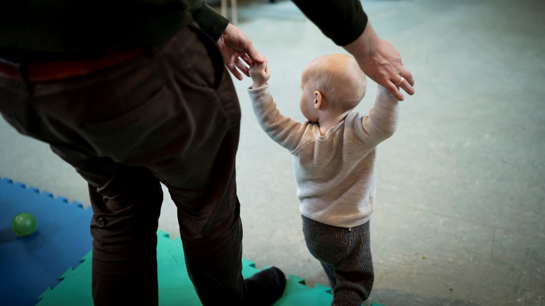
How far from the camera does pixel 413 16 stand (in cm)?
429

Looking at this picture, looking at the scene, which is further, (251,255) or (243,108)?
(243,108)

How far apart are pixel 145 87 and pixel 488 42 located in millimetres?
3438

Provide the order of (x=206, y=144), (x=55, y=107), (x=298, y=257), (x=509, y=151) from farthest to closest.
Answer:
(x=509, y=151), (x=298, y=257), (x=206, y=144), (x=55, y=107)

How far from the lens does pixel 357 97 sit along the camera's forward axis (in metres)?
1.05

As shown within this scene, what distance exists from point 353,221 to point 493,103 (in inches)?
71.4

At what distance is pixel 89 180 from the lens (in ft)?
2.99

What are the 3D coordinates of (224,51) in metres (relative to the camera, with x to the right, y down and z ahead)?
(-0.12, -0.26, 1.16)

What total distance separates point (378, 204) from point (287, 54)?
187cm

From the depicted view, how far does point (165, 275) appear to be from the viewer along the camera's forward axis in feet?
4.58

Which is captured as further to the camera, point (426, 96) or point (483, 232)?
point (426, 96)

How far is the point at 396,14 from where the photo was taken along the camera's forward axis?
437cm

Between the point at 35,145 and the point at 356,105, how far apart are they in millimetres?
1879

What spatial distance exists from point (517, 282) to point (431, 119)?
1.17 meters

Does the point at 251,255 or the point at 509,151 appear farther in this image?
the point at 509,151

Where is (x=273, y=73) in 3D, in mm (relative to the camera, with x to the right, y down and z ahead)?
(5, -537, 3049)

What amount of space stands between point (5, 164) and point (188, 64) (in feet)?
6.08

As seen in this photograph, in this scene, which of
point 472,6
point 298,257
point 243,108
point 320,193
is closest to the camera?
point 320,193

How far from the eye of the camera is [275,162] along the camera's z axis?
82.1 inches

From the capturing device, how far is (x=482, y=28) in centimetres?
380

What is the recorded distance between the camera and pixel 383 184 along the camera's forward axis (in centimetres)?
189

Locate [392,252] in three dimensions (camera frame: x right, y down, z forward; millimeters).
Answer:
(405, 334, 1526)

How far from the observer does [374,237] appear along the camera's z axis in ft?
5.25
